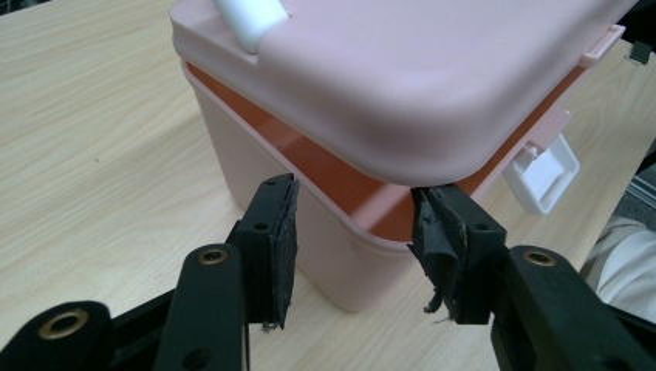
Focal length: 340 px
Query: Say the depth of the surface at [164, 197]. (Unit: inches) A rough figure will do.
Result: I'd estimate 10 in.
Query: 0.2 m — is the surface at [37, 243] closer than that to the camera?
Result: No
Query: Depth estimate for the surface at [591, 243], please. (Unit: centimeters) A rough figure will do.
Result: About 27 cm from the camera.
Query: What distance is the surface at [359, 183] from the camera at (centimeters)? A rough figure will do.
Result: 28 cm, roughly.
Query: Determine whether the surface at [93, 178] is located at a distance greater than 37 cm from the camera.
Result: No
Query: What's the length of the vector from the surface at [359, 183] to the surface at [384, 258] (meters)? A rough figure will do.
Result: Approximately 0.16 m.
